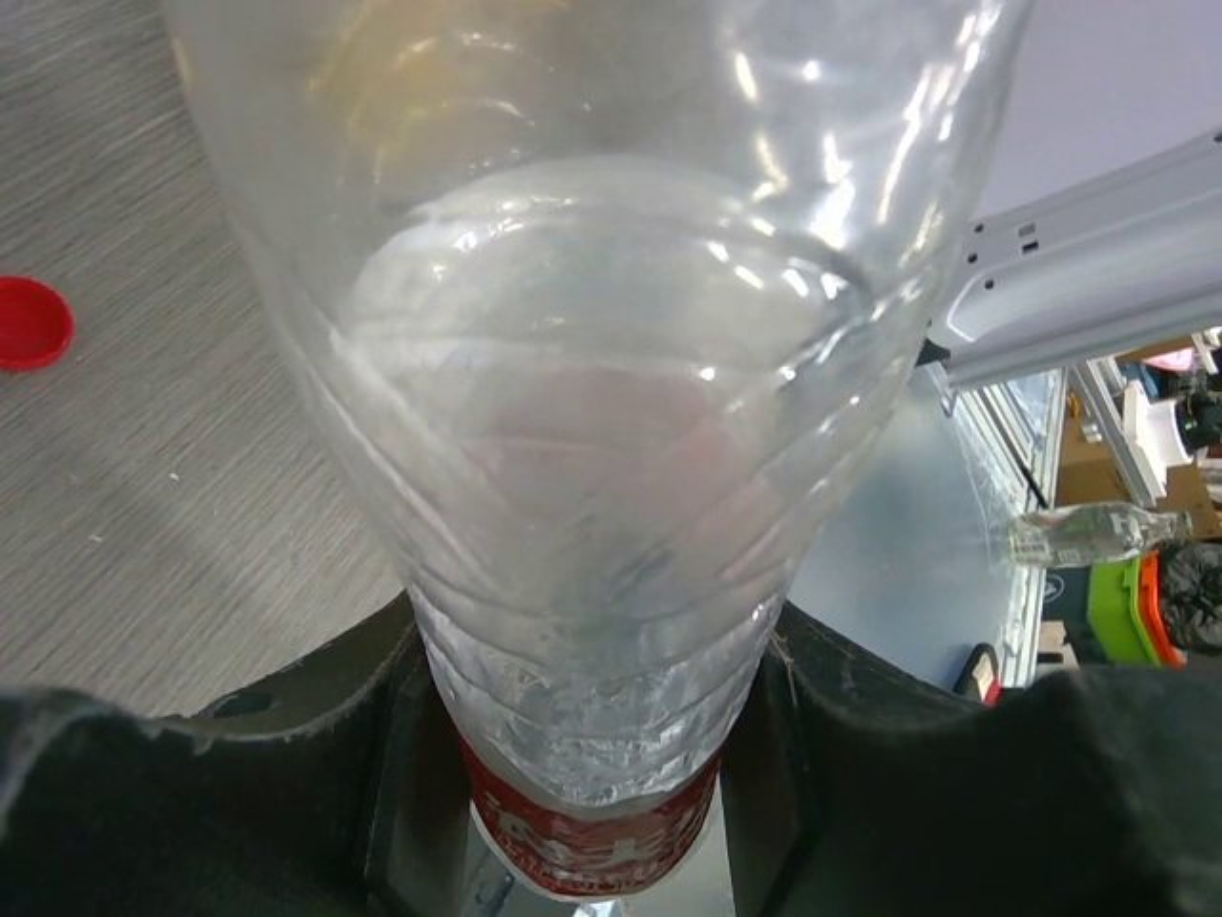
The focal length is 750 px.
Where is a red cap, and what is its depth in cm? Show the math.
Position in the image: (35, 316)
Opposite edges: (37, 281), (37, 367)
Size in the image = 367 − 281 = 86 px
Physical size ≈ 3.2 cm
Depth = focal length × physical size / size in the image = 750 × 3.2 / 86 = 27.9 cm
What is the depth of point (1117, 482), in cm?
138.8
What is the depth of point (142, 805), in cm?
4.0
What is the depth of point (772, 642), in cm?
9.2
